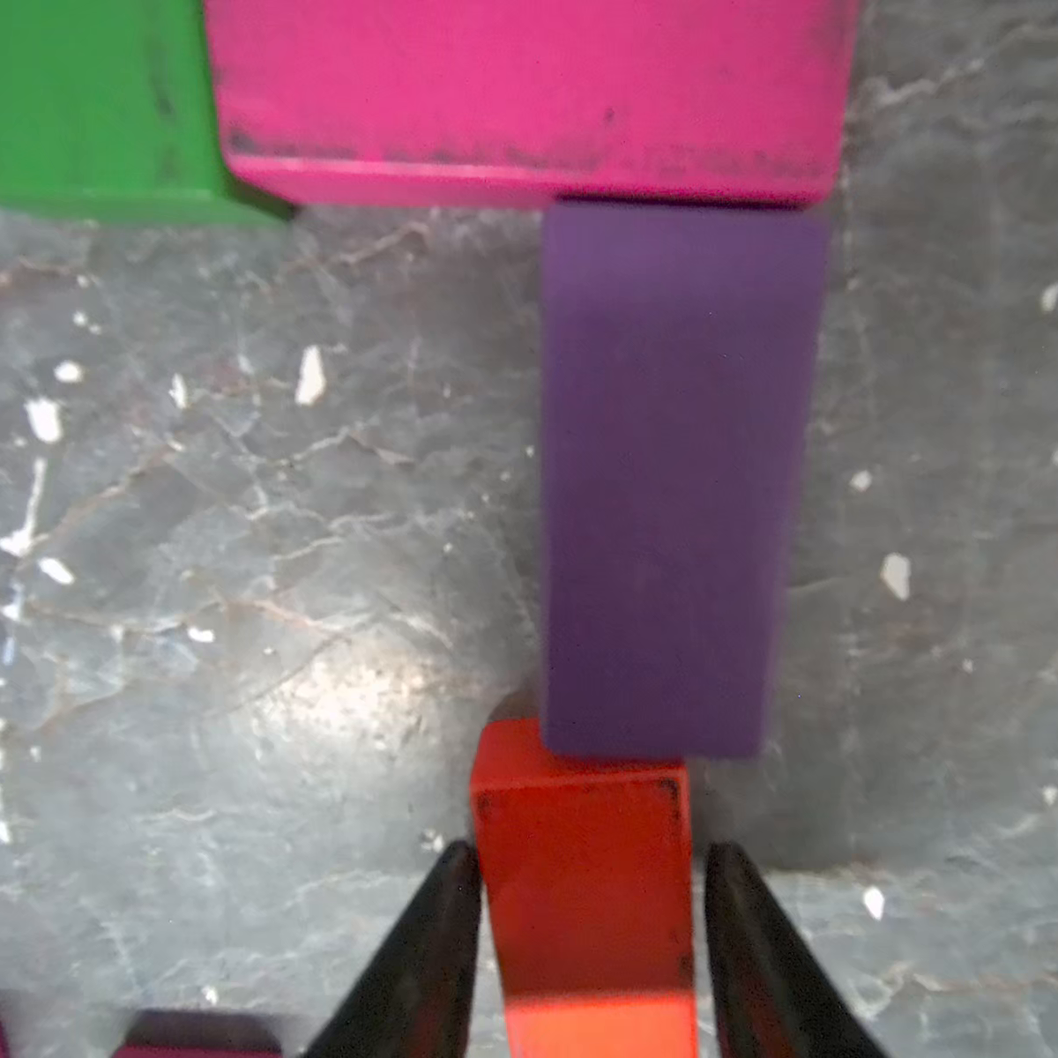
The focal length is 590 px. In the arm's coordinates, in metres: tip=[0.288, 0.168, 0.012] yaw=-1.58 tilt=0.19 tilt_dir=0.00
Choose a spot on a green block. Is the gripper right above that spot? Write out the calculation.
Green block: at (62, 99)
Going straight down, the gripper lands at: (606, 868)
Gap right in the picture ≈ -0.052 m
Gap up in the picture ≈ 0.096 m
Picture right, in the arm's axes = (cos(yaw), sin(yaw)) = (cos(-1.58), sin(-1.58)) = (-0.009, -1.000)
Picture up, in the arm's axes = (-sin(yaw), cos(yaw)) = (1.000, -0.009)
Move = gap right × picture right + gap up × picture up = -0.052 × (-0.009, -1.000) + 0.096 × (1.000, -0.009) = (0.096, 0.051) m
New position = tip + move = (0.288, 0.168) + (0.096, 0.051) = (0.384, 0.219) m
Length of the move = √(0.096² + 0.051²) = 0.109 m
Lined up (within 0.02 m)? 0.109 ≥ 0.02, so no
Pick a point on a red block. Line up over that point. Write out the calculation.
Red block: at (582, 897)
Going straight down, the gripper lands at: (606, 868)
Gap right in the picture ≈ -0.003 m
Gap up in the picture ≈ 0.005 m (measured in the arm's xy plane; from this camera angle, the point appears below the landing spot)
Picture right, in the arm's axes = (cos(yaw), sin(yaw)) = (cos(-1.58), sin(-1.58)) = (-0.009, -1.000)
Picture up, in the arm's axes = (-sin(yaw), cos(yaw)) = (1.000, -0.009)
Move = gap right × picture right + gap up × picture up = -0.003 × (-0.009, -1.000) + 0.005 × (1.000, -0.009) = (0.005, 0.003) m
New position = tip + move = (0.288, 0.168) + (0.005, 0.003) = (0.293, 0.171) m
Length of the move = √(0.005² + 0.003²) = 0.006 m
Lined up to begin with (within 0.02 m)? 0.006 < 0.02, so yes
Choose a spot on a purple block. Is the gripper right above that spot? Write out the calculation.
Purple block: at (666, 478)
Going straight down, the gripper lands at: (606, 868)
Gap right in the picture ≈ 0.006 m
Gap up in the picture ≈ 0.061 m
Picture right, in the arm's axes = (cos(yaw), sin(yaw)) = (cos(-1.58), sin(-1.58)) = (-0.009, -1.000)
Picture up, in the arm's axes = (-sin(yaw), cos(yaw)) = (1.000, -0.009)
Move = gap right × picture right + gap up × picture up = 0.006 × (-0.009, -1.000) + 0.061 × (1.000, -0.009) = (0.061, -0.007) m
New position = tip + move = (0.288, 0.168) + (0.061, -0.007) = (0.349, 0.161) m
Length of the move = √(0.061² + (-0.007)²) = 0.061 m
Lined up (within 0.02 m)? 0.061 ≥ 0.02, so no
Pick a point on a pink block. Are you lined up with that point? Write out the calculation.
Pink block: at (520, 90)
Going straight down, the gripper lands at: (606, 868)
Gap right in the picture ≈ -0.009 m
Gap up in the picture ≈ 0.096 m
Picture right, in the arm's axes = (cos(yaw), sin(yaw)) = (cos(-1.58), sin(-1.58)) = (-0.009, -1.000)
Picture up, in the arm's axes = (-sin(yaw), cos(yaw)) = (1.000, -0.009)
Move = gap right × picture right + gap up × picture up = -0.009 × (-0.009, -1.000) + 0.096 × (1.000, -0.009) = (0.096, 0.008) m
New position = tip + move = (0.288, 0.168) + (0.096, 0.008) = (0.384, 0.176) m
Length of the move = √(0.096² + 0.008²) = 0.096 m
Lined up (within 0.02 m)? 0.096 ≥ 0.02, so no
